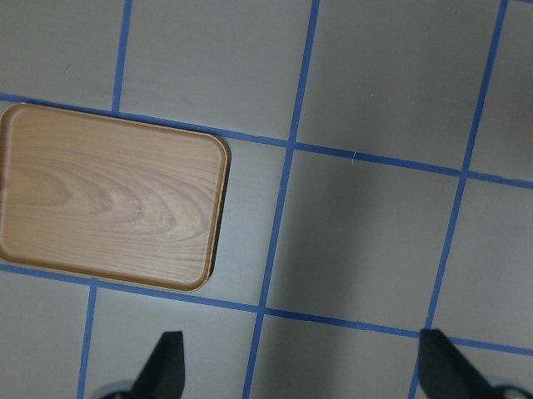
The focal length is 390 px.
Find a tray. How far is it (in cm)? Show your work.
Position in the image: (108, 197)
Endpoints: (93, 275), (118, 120)
Size in pixels = √((118 − 93)² + (275 − 120)²) = 157 px
Physical size ≈ 22.1 cm
Distance = focal length × physical size / size in pixels = 390 × 22.1 / 157 = 54.9 cm
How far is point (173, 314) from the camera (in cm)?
55.5
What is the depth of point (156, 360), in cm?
12.4
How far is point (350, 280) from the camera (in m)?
0.55
